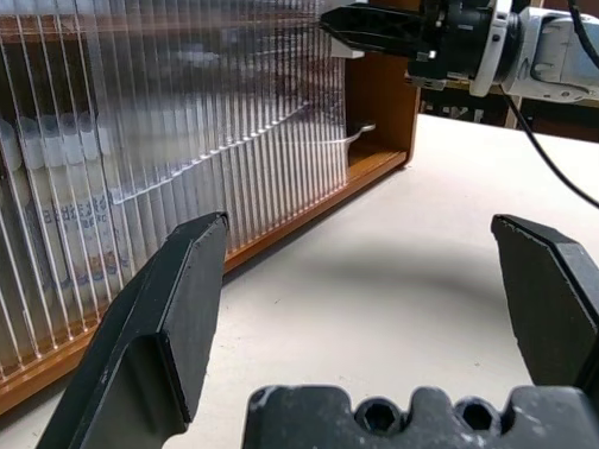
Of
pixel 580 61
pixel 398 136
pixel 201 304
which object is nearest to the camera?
pixel 201 304

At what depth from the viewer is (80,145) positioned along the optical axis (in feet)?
0.707

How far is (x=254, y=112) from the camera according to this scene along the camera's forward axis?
29.8 cm

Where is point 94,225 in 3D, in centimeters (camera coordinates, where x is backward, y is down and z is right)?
(-23.2, 0.0, -9.8)

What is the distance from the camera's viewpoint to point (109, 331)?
2.77 inches

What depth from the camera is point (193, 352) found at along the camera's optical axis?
0.266 ft

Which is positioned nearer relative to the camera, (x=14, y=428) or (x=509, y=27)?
(x=14, y=428)

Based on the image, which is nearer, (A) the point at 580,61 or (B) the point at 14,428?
(B) the point at 14,428

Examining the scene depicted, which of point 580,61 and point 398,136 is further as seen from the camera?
point 398,136

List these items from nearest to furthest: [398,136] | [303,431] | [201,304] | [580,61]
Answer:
1. [303,431]
2. [201,304]
3. [580,61]
4. [398,136]

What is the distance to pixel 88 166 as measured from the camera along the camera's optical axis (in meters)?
0.221

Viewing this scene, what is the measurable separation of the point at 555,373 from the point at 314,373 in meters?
0.181

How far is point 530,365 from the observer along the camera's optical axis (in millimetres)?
87

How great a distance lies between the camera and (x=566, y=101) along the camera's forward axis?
0.992ft

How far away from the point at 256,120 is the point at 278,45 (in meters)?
0.051

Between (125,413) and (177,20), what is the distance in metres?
0.214

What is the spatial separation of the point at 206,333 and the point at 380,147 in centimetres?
46.1

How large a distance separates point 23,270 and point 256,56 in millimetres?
171

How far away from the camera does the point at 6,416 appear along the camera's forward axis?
0.220 m

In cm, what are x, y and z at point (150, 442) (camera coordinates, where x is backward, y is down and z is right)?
(-7.4, 3.3, -2.3)

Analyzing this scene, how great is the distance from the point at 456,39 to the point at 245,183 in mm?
164

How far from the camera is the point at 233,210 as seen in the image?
30.5cm

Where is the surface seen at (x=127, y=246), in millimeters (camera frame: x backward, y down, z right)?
(-248, 11, -88)
